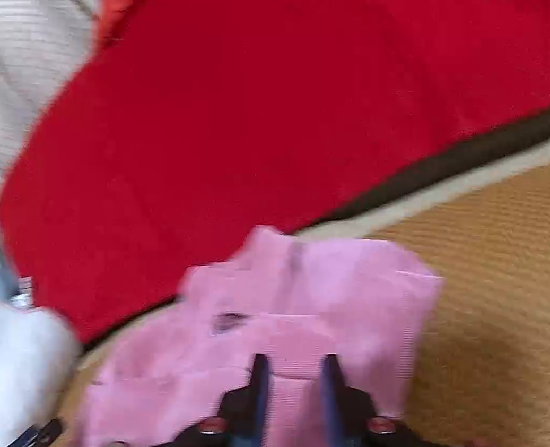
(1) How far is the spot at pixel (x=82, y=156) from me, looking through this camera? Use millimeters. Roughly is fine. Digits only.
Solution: 562
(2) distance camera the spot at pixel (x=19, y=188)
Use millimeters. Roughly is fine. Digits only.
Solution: 678
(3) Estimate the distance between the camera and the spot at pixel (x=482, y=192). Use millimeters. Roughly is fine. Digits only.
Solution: 281
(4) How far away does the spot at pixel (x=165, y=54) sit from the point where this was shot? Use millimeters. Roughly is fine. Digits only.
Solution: 477
